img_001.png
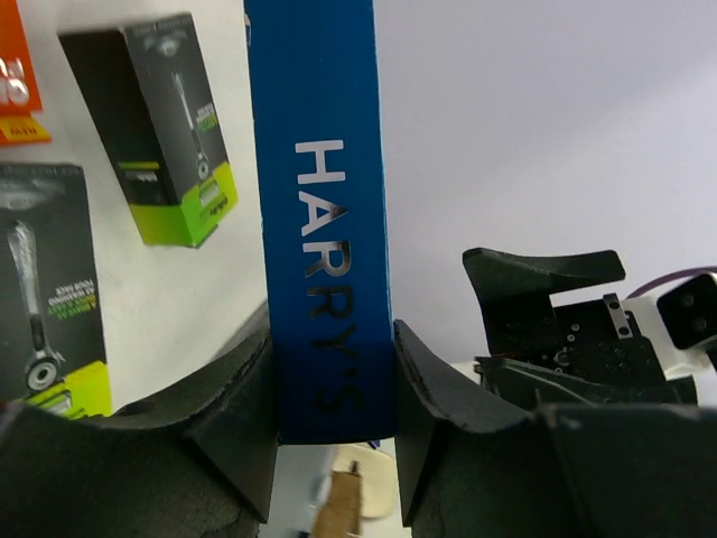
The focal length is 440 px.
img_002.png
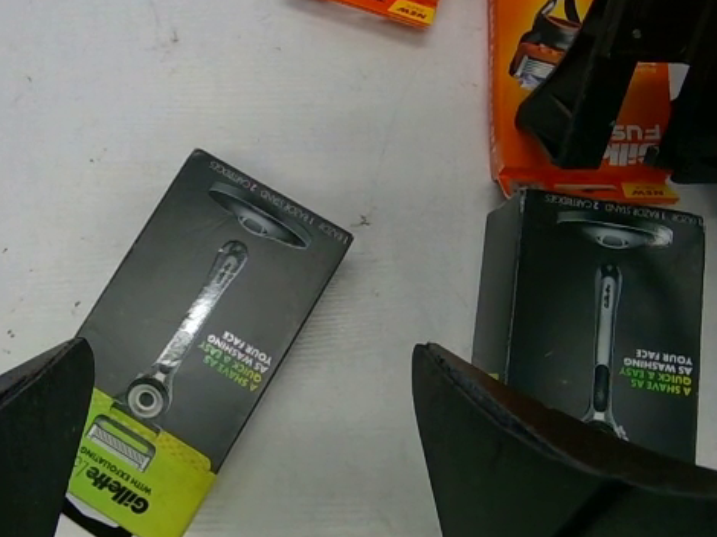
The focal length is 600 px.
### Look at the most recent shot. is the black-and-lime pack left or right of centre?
Left

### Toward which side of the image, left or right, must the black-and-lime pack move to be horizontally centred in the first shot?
Right

